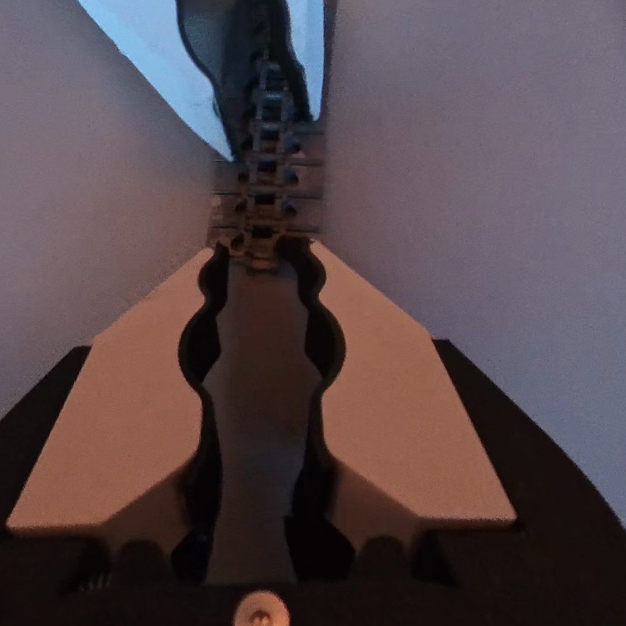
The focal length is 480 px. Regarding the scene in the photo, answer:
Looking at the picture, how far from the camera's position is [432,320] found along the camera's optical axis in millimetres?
156

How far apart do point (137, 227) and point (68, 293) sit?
0.032m

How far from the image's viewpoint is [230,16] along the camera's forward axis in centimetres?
17.5

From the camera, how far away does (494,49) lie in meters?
0.175

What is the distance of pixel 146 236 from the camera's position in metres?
0.158

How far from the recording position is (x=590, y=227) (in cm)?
16.3

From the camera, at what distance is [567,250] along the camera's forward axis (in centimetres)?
16.1

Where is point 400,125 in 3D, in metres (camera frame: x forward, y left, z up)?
(0.169, -0.030, 0.067)

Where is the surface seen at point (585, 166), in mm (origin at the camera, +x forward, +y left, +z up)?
(167, -90, 50)

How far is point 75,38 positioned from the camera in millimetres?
172

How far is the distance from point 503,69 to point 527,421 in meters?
0.143

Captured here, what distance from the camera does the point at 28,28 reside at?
0.172 metres

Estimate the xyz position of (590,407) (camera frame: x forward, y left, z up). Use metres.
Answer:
(0.152, -0.081, -0.027)

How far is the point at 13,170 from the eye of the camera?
0.161 m
